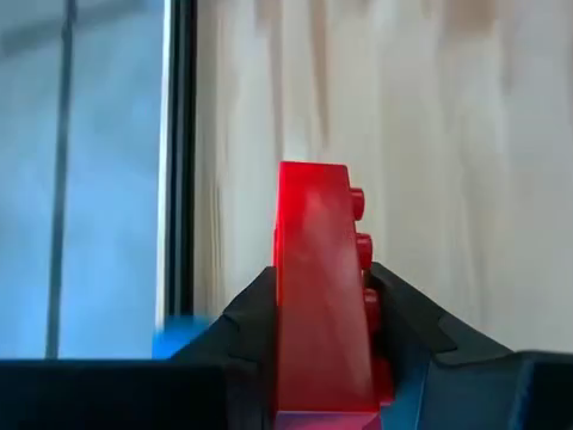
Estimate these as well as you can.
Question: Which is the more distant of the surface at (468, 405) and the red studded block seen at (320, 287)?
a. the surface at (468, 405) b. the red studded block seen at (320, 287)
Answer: b.

